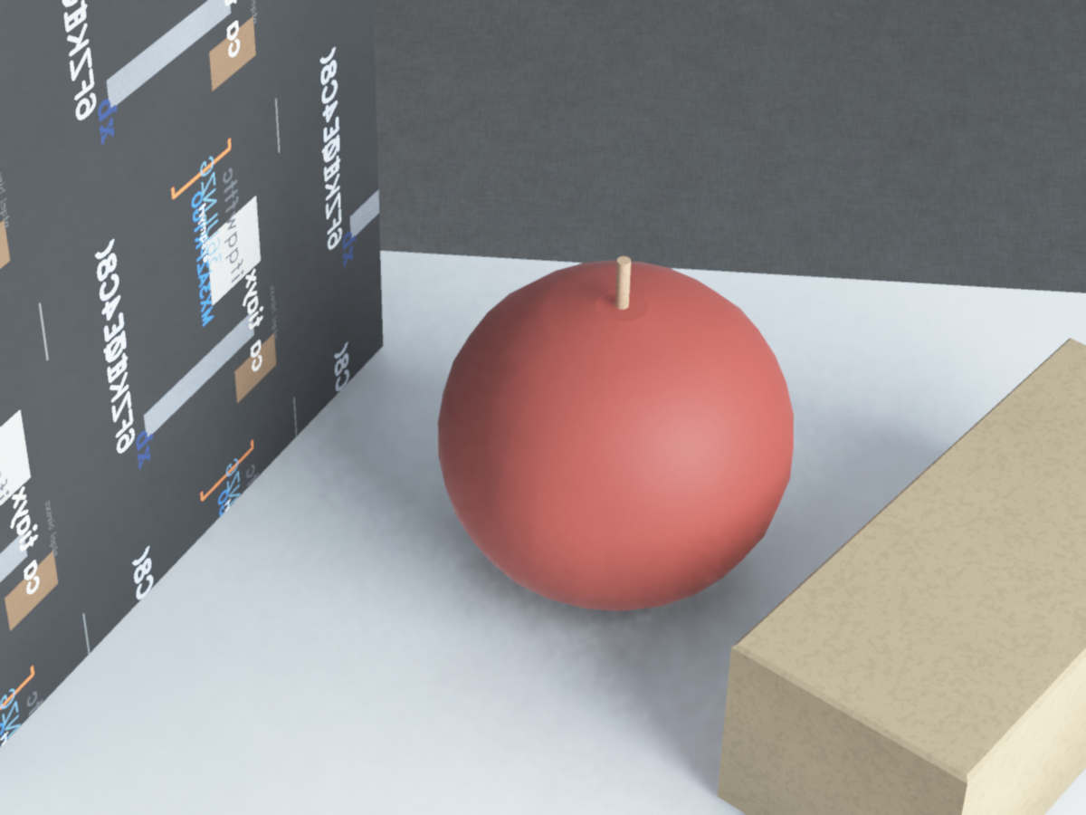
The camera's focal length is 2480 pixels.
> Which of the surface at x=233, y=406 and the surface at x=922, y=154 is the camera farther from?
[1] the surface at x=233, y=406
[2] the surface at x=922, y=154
2
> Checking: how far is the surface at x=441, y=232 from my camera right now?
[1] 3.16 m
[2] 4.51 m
1
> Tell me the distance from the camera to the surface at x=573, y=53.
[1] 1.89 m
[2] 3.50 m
2
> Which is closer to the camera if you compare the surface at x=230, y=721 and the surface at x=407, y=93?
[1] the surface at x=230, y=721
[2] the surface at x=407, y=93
1
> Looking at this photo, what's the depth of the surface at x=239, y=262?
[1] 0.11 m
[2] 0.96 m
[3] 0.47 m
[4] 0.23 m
3
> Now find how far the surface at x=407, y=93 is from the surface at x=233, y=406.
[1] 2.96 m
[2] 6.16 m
1
